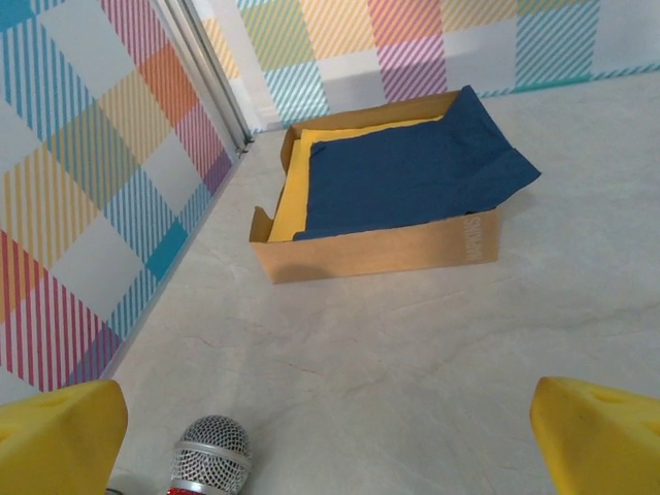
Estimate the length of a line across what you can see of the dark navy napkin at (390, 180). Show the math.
Real size ≈ 19.4 cm
Endpoints: (307, 212), (504, 138)
Apparent size = √((504 − 307)² + (212 − 138)²) = 210 px
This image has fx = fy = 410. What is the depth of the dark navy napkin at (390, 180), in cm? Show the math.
Distance from the camera = focal length × real size / apparent size = 410 × 19.4 / 210 = 37.9 cm
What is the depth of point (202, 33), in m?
0.580
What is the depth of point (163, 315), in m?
0.407
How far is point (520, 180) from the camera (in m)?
0.295
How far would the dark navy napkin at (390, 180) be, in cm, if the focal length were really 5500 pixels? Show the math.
Distance from the camera = focal length × real size / apparent size = 5500 × 19.4 / 210 = 508.1 cm
